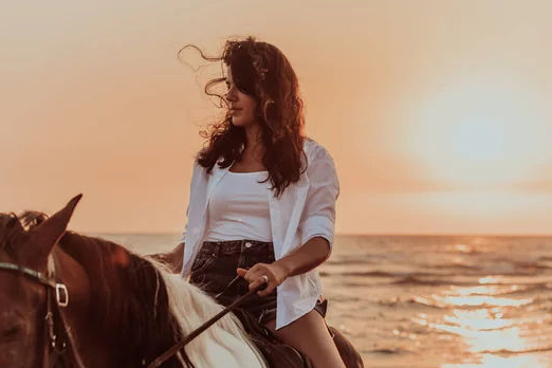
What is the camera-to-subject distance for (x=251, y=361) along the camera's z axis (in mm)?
3137

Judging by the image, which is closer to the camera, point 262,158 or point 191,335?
point 191,335

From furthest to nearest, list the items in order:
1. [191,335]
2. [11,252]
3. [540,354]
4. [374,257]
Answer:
1. [374,257]
2. [540,354]
3. [191,335]
4. [11,252]

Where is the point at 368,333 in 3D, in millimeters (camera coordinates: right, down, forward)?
(1917, 3100, 19291)

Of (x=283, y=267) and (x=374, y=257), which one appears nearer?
(x=283, y=267)

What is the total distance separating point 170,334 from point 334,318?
18869mm

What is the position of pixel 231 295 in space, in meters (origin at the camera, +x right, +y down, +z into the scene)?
(-0.17, 0.42, 3.50)

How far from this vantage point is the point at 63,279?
258 centimetres

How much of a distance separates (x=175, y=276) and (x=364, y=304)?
22.9 meters

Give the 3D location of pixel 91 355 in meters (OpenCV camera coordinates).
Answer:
(-0.54, 0.50, 2.71)

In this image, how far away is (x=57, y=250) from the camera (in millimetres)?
2631

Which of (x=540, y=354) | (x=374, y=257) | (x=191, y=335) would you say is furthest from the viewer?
(x=374, y=257)

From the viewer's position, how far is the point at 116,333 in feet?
9.10

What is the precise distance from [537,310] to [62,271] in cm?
2558

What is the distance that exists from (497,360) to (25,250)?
14.6 m

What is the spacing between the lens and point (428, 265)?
4681 cm

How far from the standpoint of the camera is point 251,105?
145 inches

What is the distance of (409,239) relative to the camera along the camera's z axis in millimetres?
78856

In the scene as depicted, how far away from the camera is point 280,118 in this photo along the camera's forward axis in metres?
3.66

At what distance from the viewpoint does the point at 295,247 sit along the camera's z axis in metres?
3.52

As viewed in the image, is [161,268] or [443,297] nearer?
[161,268]

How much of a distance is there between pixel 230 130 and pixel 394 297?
24.7m

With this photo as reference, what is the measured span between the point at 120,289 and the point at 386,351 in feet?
47.0
